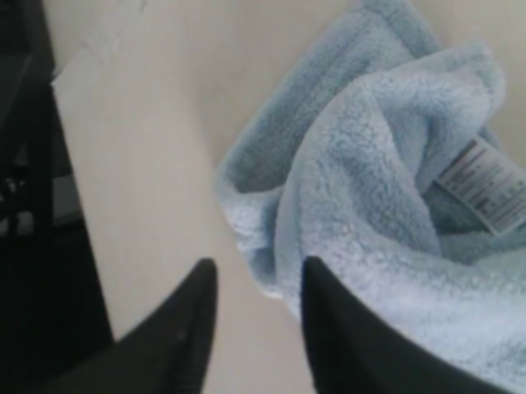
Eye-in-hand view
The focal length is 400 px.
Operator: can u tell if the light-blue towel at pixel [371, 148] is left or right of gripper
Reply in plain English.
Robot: The light-blue towel at pixel [371, 148] lies to the gripper's right.
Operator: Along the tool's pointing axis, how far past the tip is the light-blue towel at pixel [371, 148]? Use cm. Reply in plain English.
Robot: The approach depth from the fingertips to the light-blue towel at pixel [371, 148] is about 6.1 cm.
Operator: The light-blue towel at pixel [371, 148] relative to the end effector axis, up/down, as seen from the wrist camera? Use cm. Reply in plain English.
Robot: Viewed through the wrist-mounted camera, the light-blue towel at pixel [371, 148] is displaced vertically from the gripper's boresight by 2.6 cm up.
